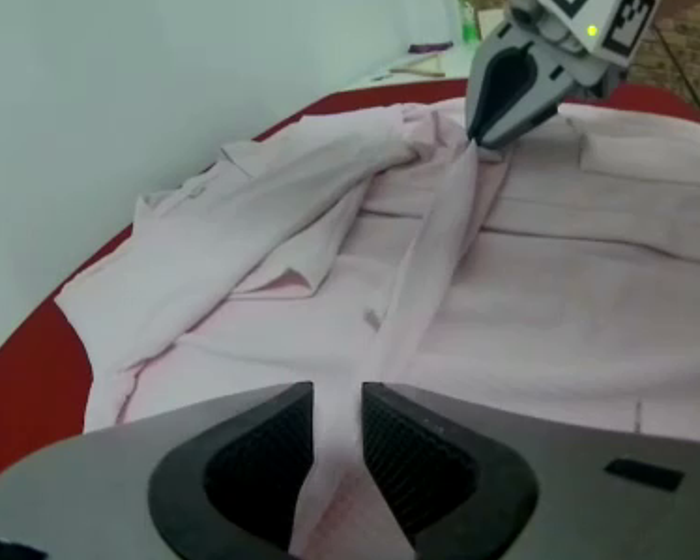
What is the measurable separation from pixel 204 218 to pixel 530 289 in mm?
307

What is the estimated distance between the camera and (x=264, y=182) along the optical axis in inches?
12.27

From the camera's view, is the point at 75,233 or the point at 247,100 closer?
the point at 75,233

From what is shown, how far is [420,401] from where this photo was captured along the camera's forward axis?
3.74 inches

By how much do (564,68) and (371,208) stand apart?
19.2cm

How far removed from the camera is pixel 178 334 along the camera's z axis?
0.173 m

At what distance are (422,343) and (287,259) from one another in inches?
4.21

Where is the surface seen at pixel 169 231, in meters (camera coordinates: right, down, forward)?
(-0.211, -0.054, 0.291)

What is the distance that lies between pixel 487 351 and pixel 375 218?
0.133 metres

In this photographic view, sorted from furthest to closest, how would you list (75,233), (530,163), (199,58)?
(199,58), (75,233), (530,163)

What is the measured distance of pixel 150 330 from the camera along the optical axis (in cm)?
17.5

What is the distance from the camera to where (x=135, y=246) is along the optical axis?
0.284 metres

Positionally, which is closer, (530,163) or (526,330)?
(526,330)

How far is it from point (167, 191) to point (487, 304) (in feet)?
1.538

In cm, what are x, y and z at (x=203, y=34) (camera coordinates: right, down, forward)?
(-27.5, -45.9, 37.9)

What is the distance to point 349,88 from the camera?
672 mm

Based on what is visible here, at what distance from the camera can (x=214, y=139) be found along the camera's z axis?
18.71 inches

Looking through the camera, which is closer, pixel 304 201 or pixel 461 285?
pixel 461 285

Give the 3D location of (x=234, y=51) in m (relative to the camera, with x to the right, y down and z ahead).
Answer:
(-0.232, -0.464, 0.442)

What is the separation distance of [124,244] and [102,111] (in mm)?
233

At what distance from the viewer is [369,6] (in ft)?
2.325

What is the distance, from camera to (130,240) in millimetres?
310

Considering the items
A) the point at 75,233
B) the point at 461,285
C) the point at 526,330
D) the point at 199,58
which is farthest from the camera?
the point at 199,58
